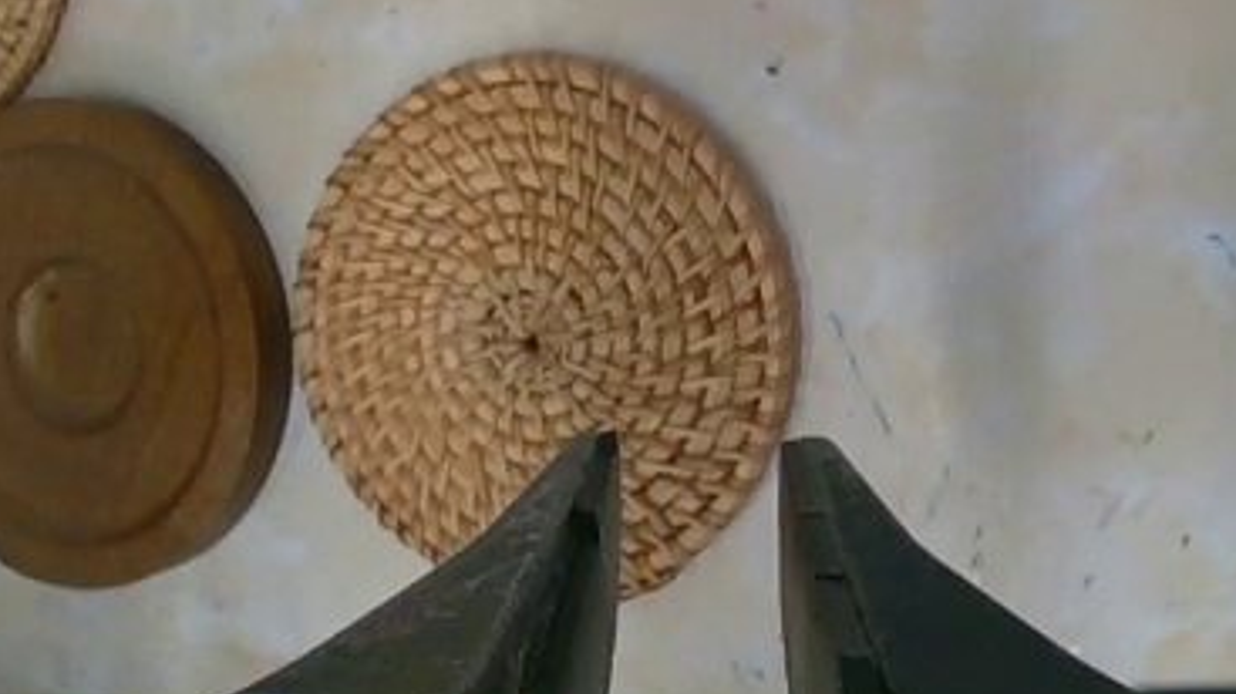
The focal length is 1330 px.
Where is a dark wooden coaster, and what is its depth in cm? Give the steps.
Location: (85, 341)
Opposite edges: (85, 102), (85, 584)
Apparent size = 584 - 102 = 482 px
Real size ≈ 10.7 cm
Depth = focal length · real size / apparent size = 1330 · 10.7 / 482 = 29.5 cm
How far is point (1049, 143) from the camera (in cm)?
22.4
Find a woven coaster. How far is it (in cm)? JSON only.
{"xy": [543, 264], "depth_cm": 25.3}
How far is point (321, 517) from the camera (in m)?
0.281
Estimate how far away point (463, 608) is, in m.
0.090
